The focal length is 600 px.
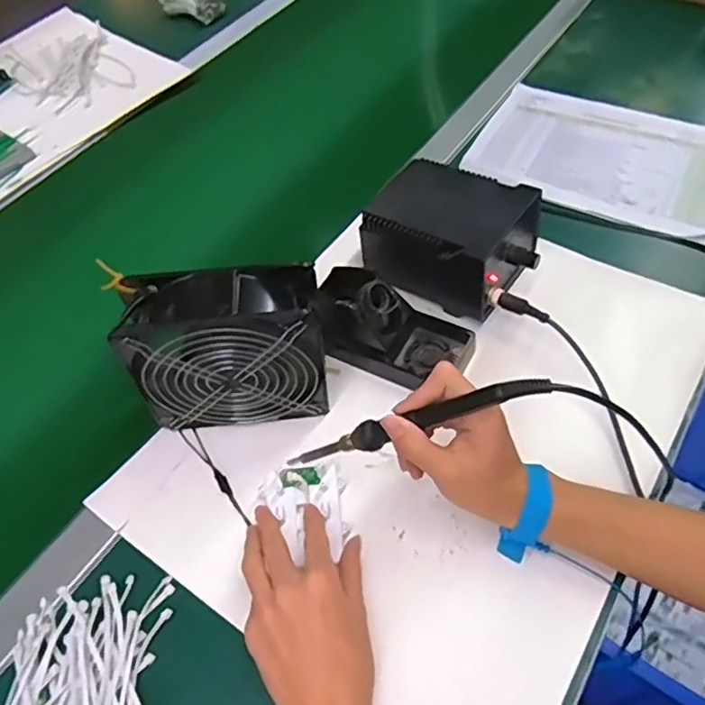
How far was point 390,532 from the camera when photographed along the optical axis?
0.476 m

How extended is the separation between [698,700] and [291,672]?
40.2 centimetres

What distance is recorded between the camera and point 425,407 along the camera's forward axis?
1.340ft

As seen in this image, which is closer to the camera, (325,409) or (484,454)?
(484,454)

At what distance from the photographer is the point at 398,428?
1.329 feet

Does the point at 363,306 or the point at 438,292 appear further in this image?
the point at 438,292

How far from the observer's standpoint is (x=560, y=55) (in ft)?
2.716

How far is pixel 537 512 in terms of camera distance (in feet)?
1.422

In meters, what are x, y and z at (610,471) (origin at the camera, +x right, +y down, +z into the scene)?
(0.211, 0.098, 0.492)

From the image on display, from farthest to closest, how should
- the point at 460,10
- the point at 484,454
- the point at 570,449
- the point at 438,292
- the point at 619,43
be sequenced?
the point at 460,10 → the point at 619,43 → the point at 438,292 → the point at 570,449 → the point at 484,454

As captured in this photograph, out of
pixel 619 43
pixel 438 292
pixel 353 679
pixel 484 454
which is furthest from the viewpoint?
pixel 619 43

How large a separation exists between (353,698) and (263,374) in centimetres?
23.4

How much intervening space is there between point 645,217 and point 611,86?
9.50 inches

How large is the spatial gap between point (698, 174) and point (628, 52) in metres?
0.255

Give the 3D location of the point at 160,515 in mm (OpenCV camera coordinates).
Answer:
(-158, 134, 495)

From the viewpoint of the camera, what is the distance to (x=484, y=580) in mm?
456

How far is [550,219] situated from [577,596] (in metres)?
0.367

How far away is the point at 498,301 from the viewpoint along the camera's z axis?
22.36 inches

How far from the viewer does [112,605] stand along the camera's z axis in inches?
17.58

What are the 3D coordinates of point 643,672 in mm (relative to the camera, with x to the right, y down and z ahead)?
(264, 290, 546)

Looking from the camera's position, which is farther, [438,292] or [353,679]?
[438,292]

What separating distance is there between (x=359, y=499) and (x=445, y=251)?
0.762 feet

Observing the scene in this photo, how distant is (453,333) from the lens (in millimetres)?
567
